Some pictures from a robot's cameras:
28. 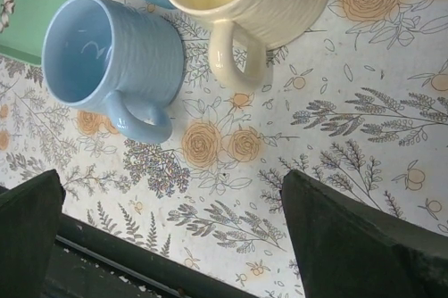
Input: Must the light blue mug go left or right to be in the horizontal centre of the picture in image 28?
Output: right
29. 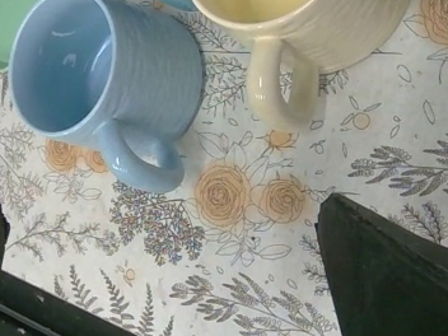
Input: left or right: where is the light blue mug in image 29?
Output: left
